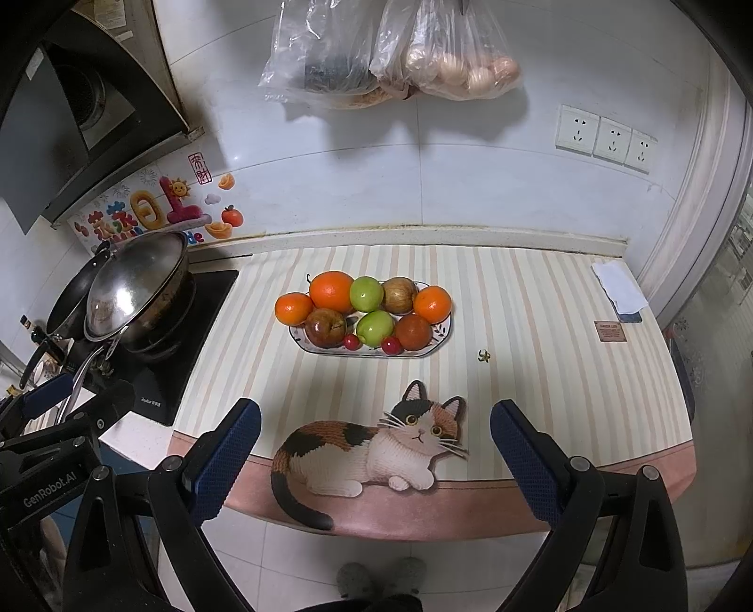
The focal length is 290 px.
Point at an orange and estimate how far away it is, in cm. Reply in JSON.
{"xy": [432, 302], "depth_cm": 45.0}
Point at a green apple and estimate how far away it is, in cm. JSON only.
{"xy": [377, 324], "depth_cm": 44.4}
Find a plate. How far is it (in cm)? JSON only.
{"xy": [440, 332], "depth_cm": 46.2}
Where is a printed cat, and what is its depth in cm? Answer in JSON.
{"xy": [333, 457], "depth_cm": 37.7}
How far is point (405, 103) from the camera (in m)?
0.393
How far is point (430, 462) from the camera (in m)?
0.357
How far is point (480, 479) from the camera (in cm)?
33.1
